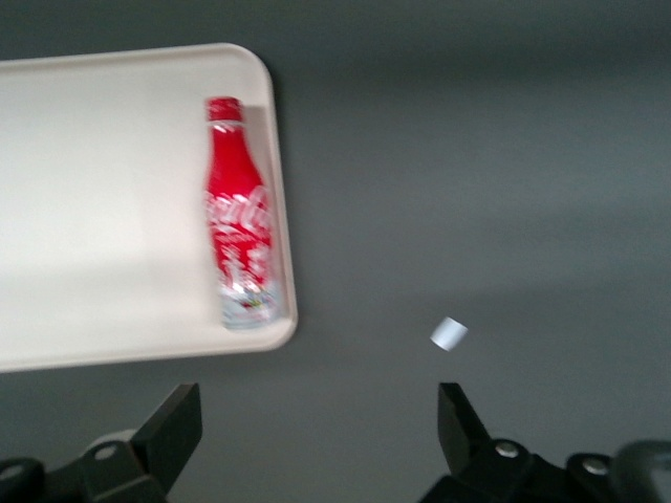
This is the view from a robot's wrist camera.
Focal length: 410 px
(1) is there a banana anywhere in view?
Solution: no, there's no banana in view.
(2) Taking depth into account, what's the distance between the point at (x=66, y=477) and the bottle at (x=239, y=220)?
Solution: 0.245 metres
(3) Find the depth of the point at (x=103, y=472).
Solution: 0.089 metres
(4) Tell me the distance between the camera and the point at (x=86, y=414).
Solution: 0.396 metres
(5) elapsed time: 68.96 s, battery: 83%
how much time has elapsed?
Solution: 68.96 s
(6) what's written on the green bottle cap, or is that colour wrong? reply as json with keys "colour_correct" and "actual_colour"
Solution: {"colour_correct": false, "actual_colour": "red"}
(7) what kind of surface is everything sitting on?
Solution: it's all on a plain, dark grey surface.
